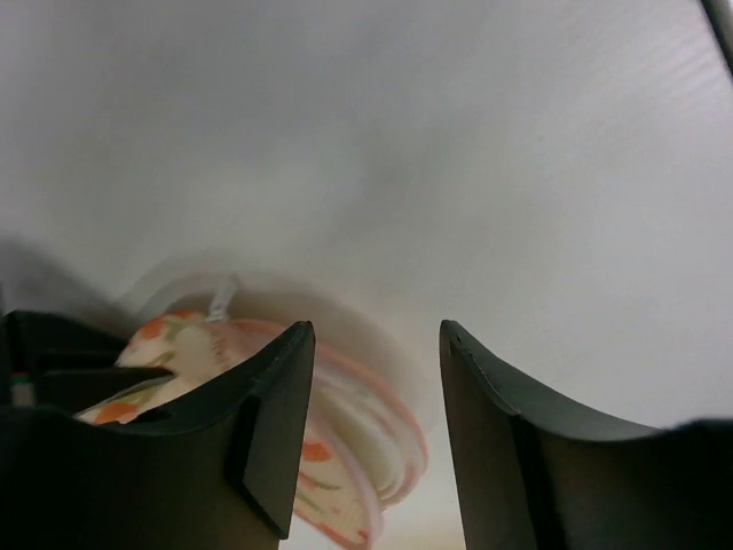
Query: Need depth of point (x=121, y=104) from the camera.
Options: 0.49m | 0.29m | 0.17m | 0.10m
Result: 0.17m
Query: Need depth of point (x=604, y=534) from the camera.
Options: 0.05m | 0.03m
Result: 0.05m
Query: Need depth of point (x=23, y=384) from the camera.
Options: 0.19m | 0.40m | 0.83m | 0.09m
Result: 0.19m
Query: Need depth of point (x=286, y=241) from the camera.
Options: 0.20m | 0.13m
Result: 0.20m
